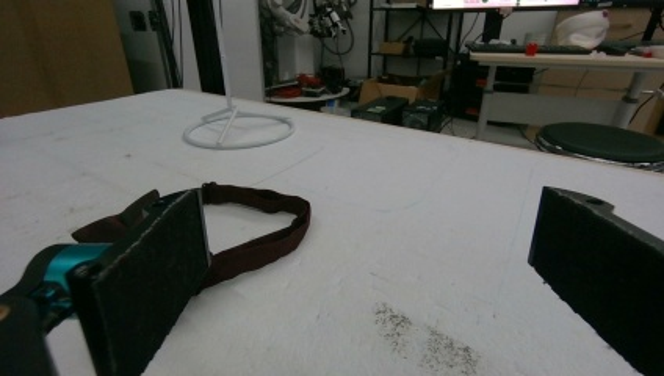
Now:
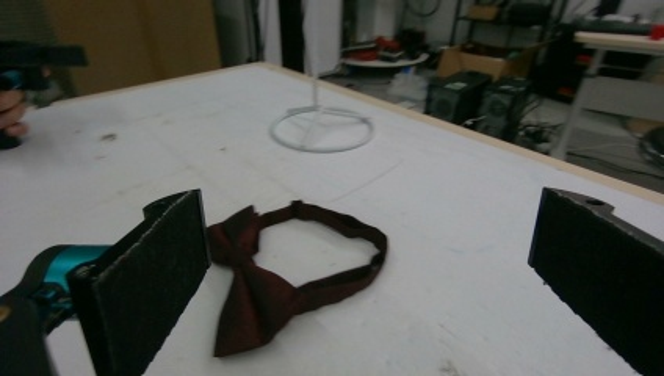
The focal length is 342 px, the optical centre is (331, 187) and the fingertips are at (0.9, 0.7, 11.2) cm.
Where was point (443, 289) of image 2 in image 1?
[372, 242]
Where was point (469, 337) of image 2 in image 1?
[402, 279]
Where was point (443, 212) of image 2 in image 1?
[367, 182]
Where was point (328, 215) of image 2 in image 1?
[244, 193]
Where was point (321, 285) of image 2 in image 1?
[237, 250]
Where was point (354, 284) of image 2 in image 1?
[275, 244]
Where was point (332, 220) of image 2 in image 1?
[250, 196]
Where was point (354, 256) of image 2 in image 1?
[275, 225]
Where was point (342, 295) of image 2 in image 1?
[262, 262]
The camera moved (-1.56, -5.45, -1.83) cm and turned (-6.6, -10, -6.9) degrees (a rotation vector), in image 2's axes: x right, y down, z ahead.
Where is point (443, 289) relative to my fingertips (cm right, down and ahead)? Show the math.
In image 1: (372, 242)
Lens distortion: small
With the camera's turn undone = (372, 242) rotated by (6.6, 10, 6.9) degrees = (429, 212)
Disparity in y = 212 - 289 = -77 px
Pixels from centre = 212 - 187 = 25 px
Depth = (focal length · move down - pixels from centre · move ahead) / disparity = (342 · (-5.45) - 25 · (-1.83)) / (-77) = (-1863.9 - (-45.75)) / (-77) = -1818.15 / (-77) = 23.6 cm
Right of the camera = (x - centre x) · depth / focal length = (443 - 331) · 23.6 / 342 = 7.7 cm
Down from the camera = (y - centre y) · depth / focal length = (289 - 187) · 23.6 / 342 = 7.0 cm
Offset = (right, down, depth) - fingertips = (7.7, 7.0, 23.6) - (0.9, 0.7, 11.2) = (6.8, 6.3, 12.4) cm
Would the fingertips close on that exact spot? no
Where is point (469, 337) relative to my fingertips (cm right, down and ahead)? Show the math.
In image 1: (402, 279)
Lens distortion: small
With the camera's turn undone = (402, 279) rotated by (6.6, 10, 6.9) degrees = (455, 253)
Disparity in y = 253 - 337 = -84 px
Pixels from centre = 253 - 187 = 66 px
Depth = (focal length · move down - pixels from centre · move ahead) / disparity = (342 · (-5.45) - 66 · (-1.83)) / (-84) = (-1863.9 - (-120.78)) / (-84) = -1743.12 / (-84) = 20.8 cm
Right of the camera = (x - centre x) · depth / focal length = (469 - 331) · 20.8 / 342 = 8.4 cm
Down from the camera = (y - centre y) · depth / focal length = (337 - 187) · 20.8 / 342 = 9.1 cm
Offset = (right, down, depth) - fingertips = (8.4, 9.1, 20.8) - (0.9, 0.7, 11.2) = (7.5, 8.4, 9.6) cm
Would the fingertips close on that exact spot? no
